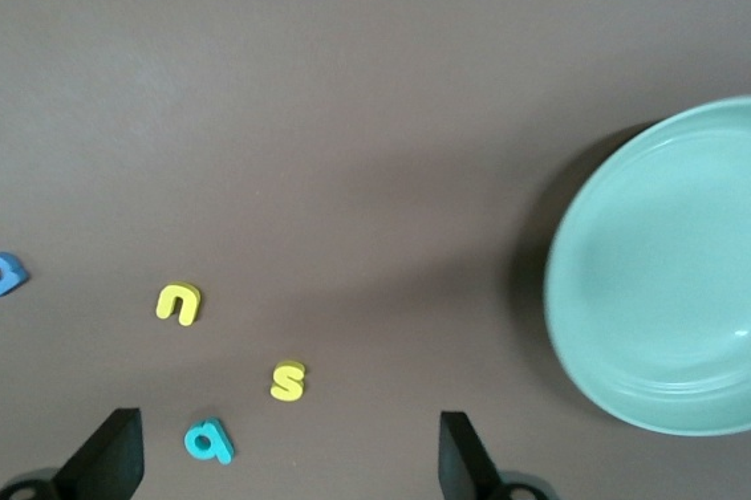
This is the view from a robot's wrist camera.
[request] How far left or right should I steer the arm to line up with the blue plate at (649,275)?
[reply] 20.6 cm to the right
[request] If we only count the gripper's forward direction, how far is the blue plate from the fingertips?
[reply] 14.7 cm
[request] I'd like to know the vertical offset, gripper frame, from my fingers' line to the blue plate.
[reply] 1.9 cm up
